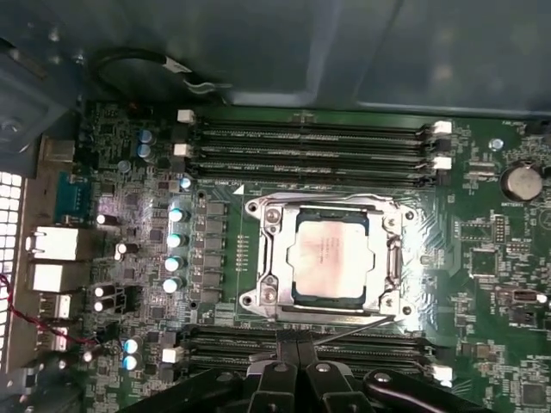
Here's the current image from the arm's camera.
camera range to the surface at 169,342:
184 millimetres
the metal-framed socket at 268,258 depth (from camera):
200 millimetres
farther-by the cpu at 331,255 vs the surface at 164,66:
26 millimetres
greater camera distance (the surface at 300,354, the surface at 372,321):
The surface at 372,321
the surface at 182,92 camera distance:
201 millimetres
